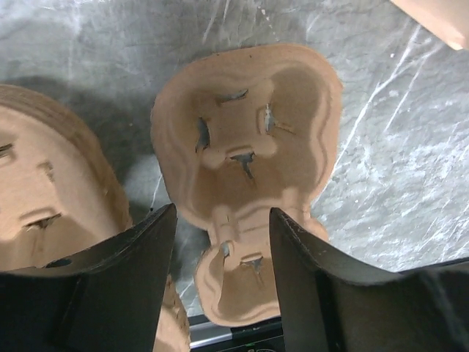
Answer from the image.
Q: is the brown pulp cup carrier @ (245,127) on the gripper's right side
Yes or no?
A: Yes
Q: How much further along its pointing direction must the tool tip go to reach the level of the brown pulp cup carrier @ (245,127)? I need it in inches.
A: Around 2.8 in
